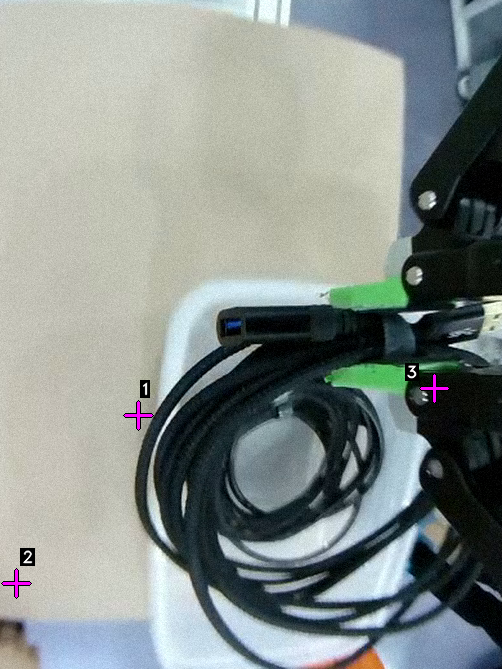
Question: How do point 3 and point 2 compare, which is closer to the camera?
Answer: point 3

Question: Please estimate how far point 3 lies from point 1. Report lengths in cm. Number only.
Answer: 32.2

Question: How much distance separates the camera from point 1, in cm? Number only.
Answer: 38.7

